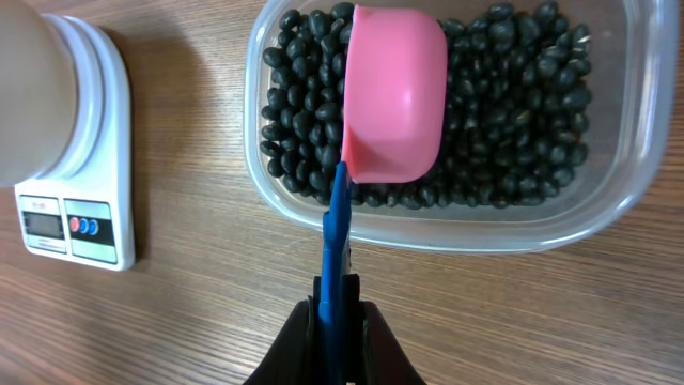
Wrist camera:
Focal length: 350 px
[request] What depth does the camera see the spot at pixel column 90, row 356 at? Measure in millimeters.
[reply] 345
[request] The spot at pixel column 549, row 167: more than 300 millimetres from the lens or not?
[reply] no
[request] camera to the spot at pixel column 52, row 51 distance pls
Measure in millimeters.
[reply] 248
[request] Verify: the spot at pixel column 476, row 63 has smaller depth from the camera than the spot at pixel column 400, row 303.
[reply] yes
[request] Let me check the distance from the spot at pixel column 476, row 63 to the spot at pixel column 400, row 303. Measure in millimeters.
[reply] 143
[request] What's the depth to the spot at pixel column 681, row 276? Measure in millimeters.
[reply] 162
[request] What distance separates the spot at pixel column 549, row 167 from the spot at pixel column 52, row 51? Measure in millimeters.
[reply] 328
